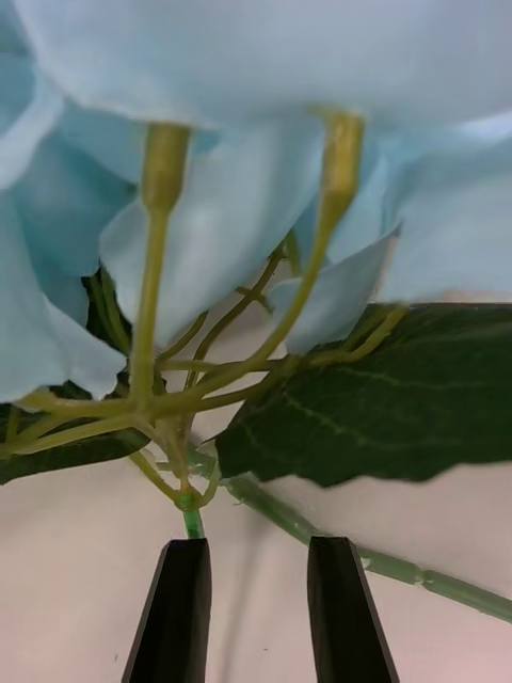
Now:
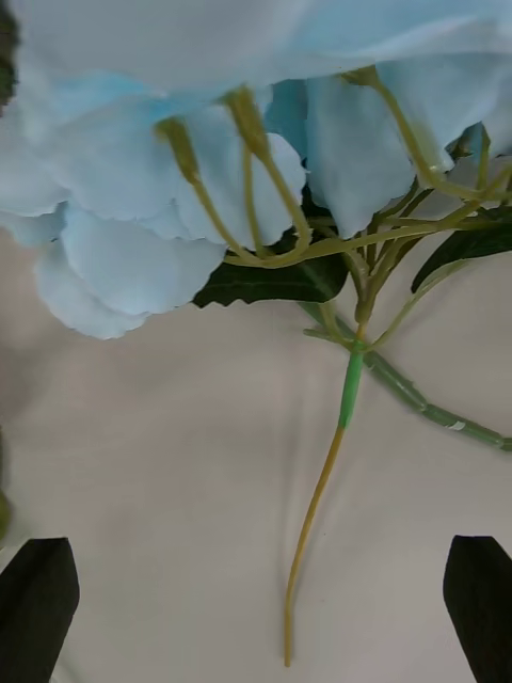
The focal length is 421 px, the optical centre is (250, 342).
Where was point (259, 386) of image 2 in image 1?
[123, 524]
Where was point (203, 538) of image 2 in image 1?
out of view
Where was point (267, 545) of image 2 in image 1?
out of view
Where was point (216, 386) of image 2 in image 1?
[75, 525]
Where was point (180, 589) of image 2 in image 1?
out of view
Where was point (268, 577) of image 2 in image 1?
out of view
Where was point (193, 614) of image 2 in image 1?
out of view
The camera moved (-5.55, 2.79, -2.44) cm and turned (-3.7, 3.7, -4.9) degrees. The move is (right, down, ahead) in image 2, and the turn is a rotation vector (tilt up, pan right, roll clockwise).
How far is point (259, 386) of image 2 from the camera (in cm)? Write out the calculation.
In image 1: (123, 524)
Lens distortion: small
With the camera's turn undone = (123, 524) rotated by (3.7, -3.7, 4.9) degrees = (82, 484)
Parallax in x = 82 − 259 = -177 px
Pixels from centre = 82 − 250 = -168 px
Depth = (focal length × move right − pixels from centre × move ahead) / parallax = (421 × (-5.55) − (-168) × (-2.44)) / (-177) = (-2336.55 − 409.92) / (-177) = -2746.47 / (-177) = 15.5 cm
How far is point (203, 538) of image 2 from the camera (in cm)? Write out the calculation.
In image 1: out of view, so can't triangulate
Depth ≈ 18.0 cm
